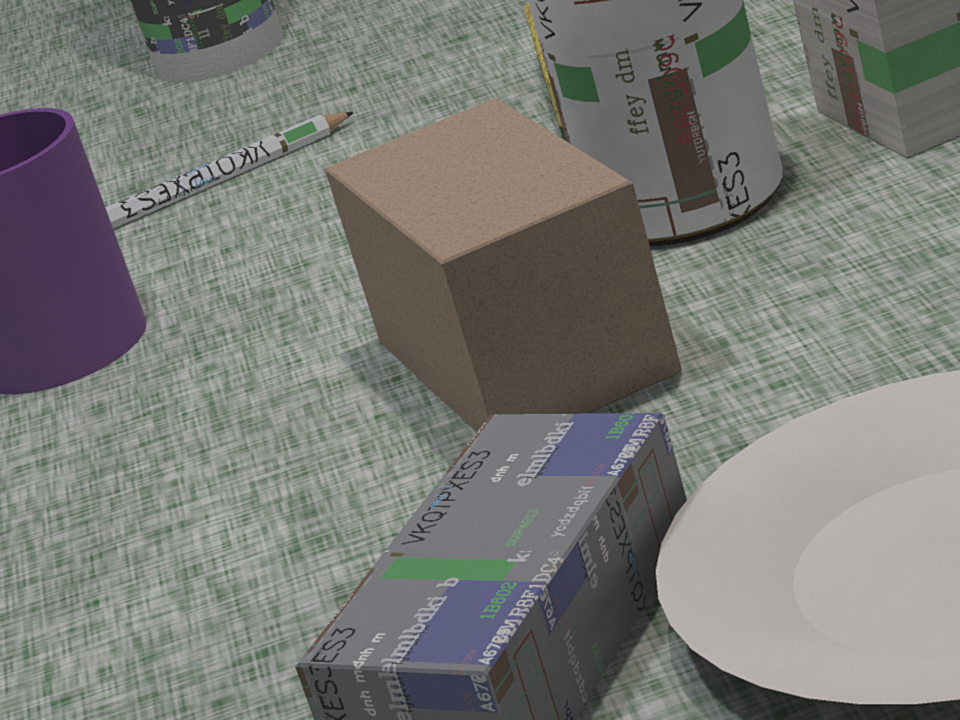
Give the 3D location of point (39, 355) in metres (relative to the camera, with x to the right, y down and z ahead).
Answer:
(-0.163, -0.002, 0.955)

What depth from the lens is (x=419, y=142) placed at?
0.887 metres

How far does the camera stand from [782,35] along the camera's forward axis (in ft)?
3.545

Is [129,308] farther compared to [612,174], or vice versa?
[129,308]

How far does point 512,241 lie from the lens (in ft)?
2.626

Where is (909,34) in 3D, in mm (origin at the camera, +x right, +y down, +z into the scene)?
(153, -116, 922)

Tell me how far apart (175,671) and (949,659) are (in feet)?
0.770

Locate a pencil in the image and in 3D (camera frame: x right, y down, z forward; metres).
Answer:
(223, 168), at (-0.109, -0.082, 1.099)

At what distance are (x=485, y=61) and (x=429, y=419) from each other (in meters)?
0.328

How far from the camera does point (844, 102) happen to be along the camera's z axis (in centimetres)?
97.2

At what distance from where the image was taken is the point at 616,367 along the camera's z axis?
830 millimetres

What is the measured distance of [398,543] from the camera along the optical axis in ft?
2.325

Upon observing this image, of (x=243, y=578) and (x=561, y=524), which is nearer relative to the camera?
(x=561, y=524)

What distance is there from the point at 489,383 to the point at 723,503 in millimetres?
110

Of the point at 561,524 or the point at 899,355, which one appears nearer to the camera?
the point at 561,524

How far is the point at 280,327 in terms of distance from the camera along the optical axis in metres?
0.955

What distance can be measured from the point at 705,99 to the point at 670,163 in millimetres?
26

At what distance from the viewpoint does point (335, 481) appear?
2.748ft
